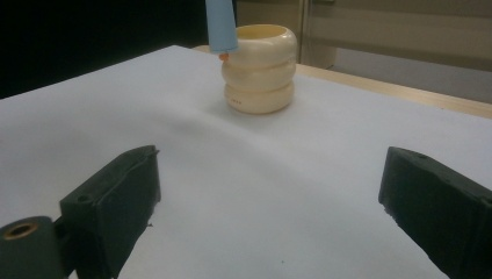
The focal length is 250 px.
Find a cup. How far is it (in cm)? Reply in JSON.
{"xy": [259, 69], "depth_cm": 30.9}
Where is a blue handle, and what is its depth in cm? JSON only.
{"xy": [222, 27], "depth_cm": 25.1}
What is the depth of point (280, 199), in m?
0.23
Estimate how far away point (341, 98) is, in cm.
37.4
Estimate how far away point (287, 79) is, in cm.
33.2
